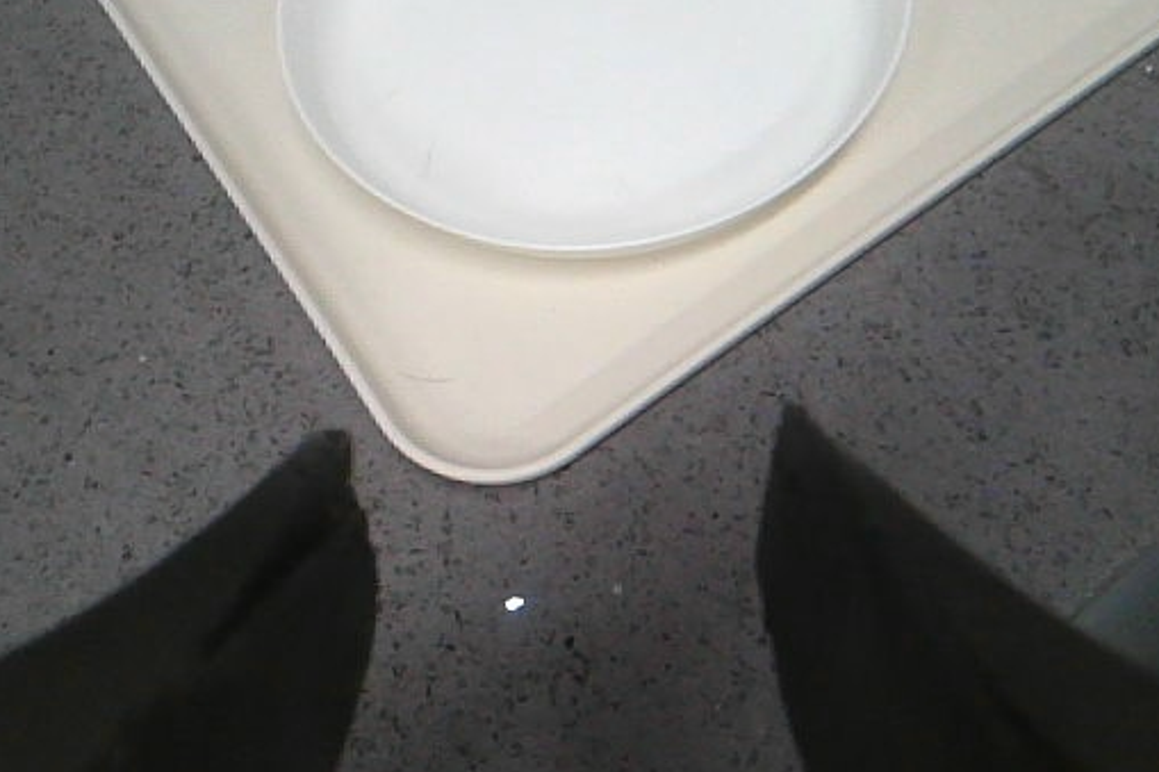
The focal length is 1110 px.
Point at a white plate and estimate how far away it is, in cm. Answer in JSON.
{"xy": [597, 3], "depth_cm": 34.2}
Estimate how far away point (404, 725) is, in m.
0.249
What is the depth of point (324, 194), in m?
0.320
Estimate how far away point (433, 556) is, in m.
0.267
